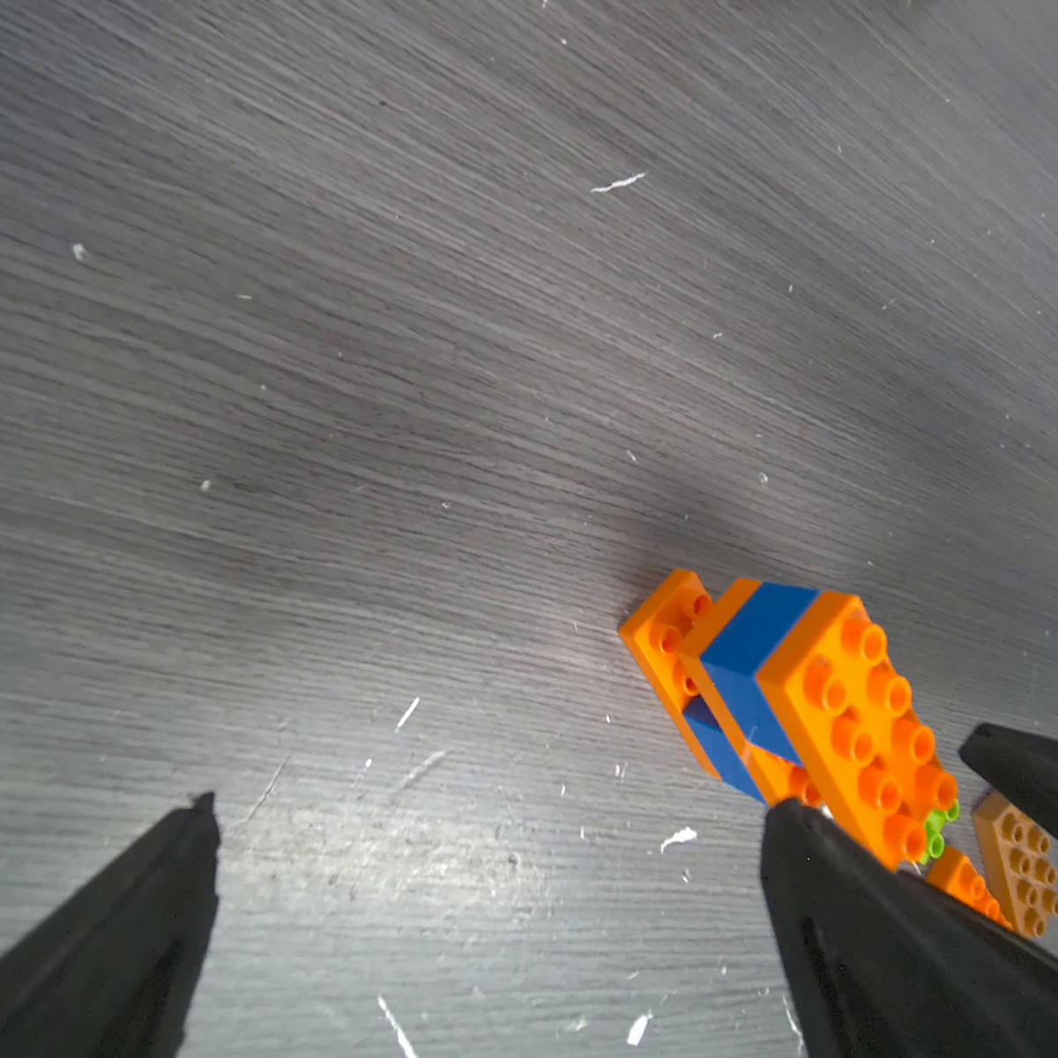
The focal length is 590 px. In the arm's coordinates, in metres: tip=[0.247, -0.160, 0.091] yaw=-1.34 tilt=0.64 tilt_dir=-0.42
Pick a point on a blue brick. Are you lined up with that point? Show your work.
Blue brick: pixel (779, 604)
Spot straight below the gripper: (361, 714)
Error right in the image ≈ 0.102 m
Error up in the image ≈ 0.029 m
Image right, in the arm's axes = (cos(yaw), sin(yaw)) = (cos(-1.34), sin(-1.34)) = (0.229, -0.973)
Image up, in the arm's axes = (-sin(yaw), cos(yaw)) = (0.973, 0.229)
Move = error right * image right + error up * image up = 0.102 * (0.229, -0.973) + 0.029 * (0.973, 0.229) = (0.052, -0.093) m
Goal = tip + move = (0.247, -0.160) + (0.052, -0.093) = (0.299, -0.253) m
Length of the move = sqrt(0.052^2 + (-0.093)^2) = 0.107 m
Lined up (within 0.02 m)? 0.107 >= 0.02, so no
